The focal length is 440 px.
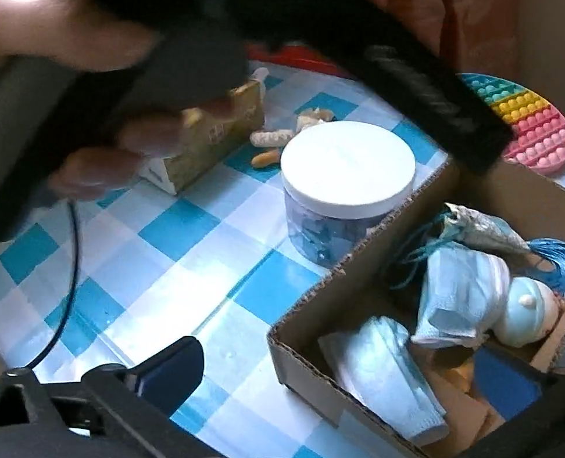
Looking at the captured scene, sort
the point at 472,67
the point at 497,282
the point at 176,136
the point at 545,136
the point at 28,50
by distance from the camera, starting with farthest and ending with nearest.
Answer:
the point at 472,67 → the point at 545,136 → the point at 497,282 → the point at 176,136 → the point at 28,50

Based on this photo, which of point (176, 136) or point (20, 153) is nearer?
point (20, 153)

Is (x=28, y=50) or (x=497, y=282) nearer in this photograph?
(x=28, y=50)

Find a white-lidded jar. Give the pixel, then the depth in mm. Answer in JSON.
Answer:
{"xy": [346, 162], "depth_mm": 297}

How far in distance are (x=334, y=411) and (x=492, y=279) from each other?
127 mm

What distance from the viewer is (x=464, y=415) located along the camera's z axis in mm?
227

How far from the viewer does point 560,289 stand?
27.2 cm

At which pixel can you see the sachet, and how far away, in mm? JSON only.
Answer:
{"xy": [480, 232], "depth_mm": 278}

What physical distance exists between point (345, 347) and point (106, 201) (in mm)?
271

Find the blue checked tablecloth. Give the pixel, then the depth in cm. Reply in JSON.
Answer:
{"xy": [180, 229], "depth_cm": 35.8}

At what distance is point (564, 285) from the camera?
0.272m

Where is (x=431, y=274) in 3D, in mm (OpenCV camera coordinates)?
(90, 28, 252)

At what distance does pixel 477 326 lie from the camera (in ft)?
0.739

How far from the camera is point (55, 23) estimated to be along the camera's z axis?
3.41 inches

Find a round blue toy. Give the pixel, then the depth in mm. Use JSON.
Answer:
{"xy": [526, 310], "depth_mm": 230}

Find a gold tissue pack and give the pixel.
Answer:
[215, 125]

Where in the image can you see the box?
(305, 363)

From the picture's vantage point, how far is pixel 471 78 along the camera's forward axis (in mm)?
490

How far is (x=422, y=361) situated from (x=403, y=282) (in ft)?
0.175

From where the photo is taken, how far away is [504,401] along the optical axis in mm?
103

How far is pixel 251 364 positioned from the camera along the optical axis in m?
0.272

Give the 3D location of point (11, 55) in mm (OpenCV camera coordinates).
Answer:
(-80, -50, 101)

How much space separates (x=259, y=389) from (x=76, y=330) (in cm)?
14.9
